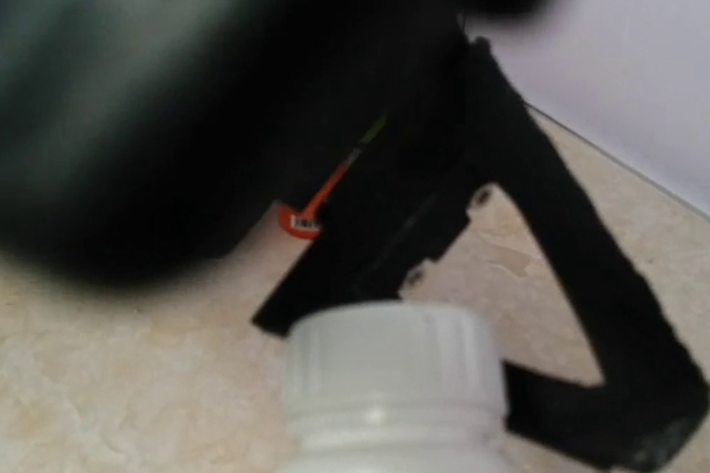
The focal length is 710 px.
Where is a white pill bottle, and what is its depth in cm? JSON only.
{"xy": [395, 396], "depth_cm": 8.0}
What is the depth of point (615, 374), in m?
0.097
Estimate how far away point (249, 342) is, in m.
0.437
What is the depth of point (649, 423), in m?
0.093
